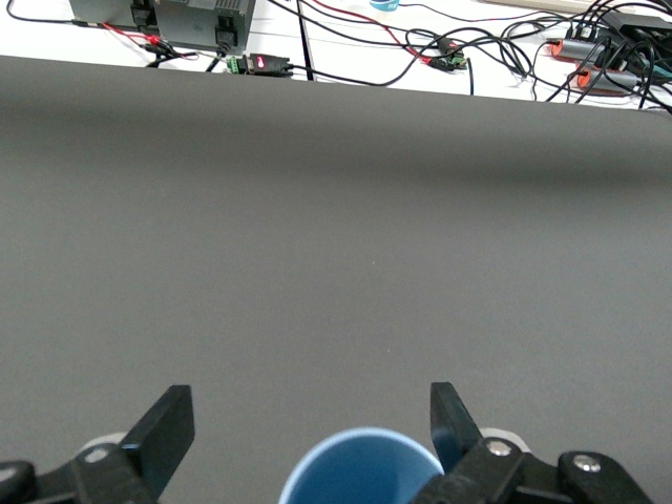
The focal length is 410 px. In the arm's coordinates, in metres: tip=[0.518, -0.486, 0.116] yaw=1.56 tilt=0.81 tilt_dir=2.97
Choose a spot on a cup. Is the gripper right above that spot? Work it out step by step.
Cup: pixel (361, 470)
Going straight down, the gripper lands at: (294, 478)
Gap right in the picture: about 0.025 m
Gap up in the picture: about -0.015 m
Picture right, in the arm's axes = (cos(yaw), sin(yaw)) = (cos(1.56), sin(1.56)) = (0.011, 1.000)
Picture up, in the arm's axes = (-sin(yaw), cos(yaw)) = (-1.000, 0.011)
Move = gap right * picture right + gap up * picture up = 0.025 * (0.011, 1.000) + (-0.015) * (-1.000, 0.011) = (0.015, 0.025) m
New position = tip + move = (0.518, -0.486) + (0.015, 0.025) = (0.533, -0.461) m
Distance to move = sqrt(0.015^2 + 0.025^2) = 0.029 m
Lined up (within 0.02 m)? 0.029 >= 0.02, so no
